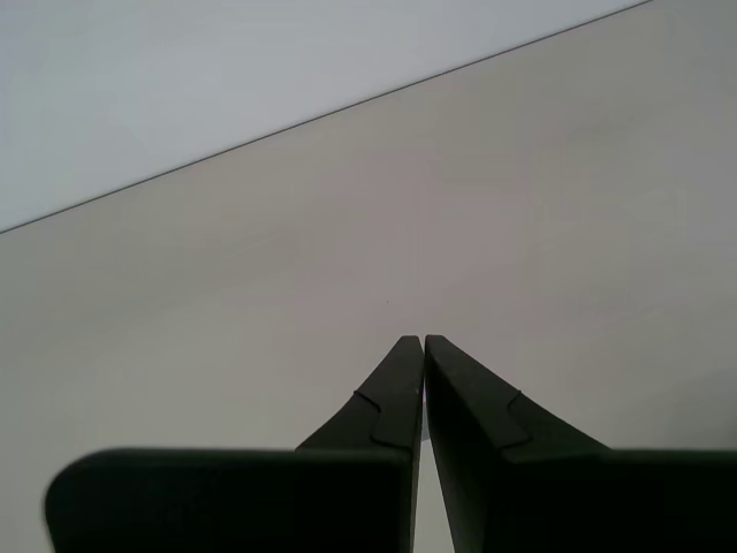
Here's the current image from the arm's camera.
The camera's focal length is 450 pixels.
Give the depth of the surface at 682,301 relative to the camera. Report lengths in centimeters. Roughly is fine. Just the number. 31
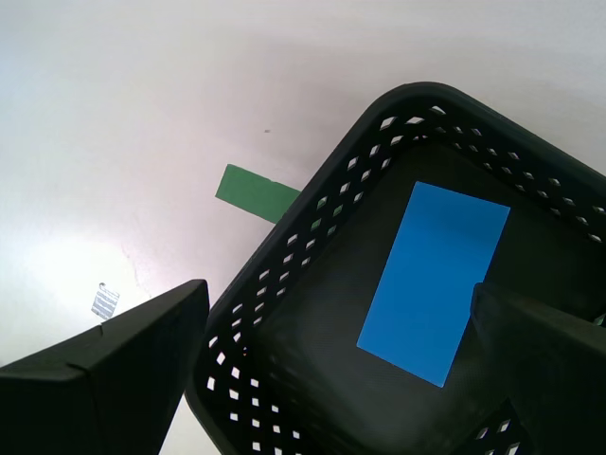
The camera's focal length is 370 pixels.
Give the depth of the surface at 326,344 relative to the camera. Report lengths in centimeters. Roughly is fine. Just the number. 21
